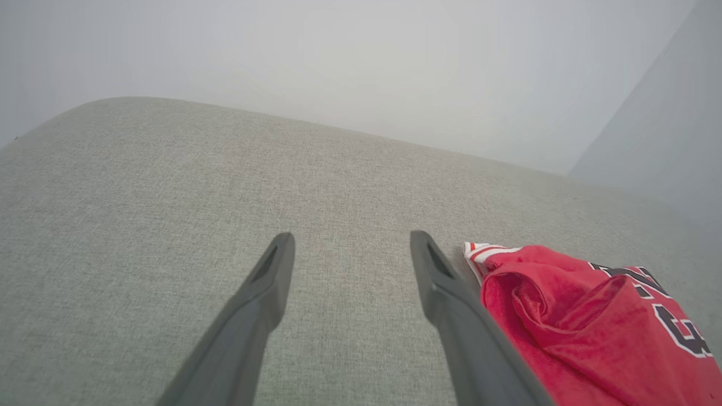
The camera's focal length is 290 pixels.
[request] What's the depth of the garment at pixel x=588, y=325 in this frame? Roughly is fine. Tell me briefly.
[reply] Roughly 174 mm from the viewpoint.
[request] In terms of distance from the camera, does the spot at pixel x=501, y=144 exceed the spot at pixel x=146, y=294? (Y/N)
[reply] Y
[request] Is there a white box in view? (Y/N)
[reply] N
